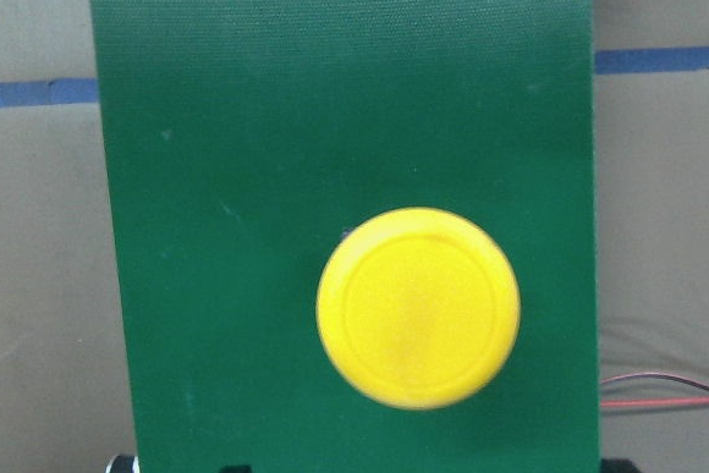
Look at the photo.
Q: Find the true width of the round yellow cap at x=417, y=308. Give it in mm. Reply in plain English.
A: I'd say 53 millimetres.
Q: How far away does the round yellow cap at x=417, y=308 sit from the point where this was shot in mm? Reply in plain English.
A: Close to 142 millimetres.
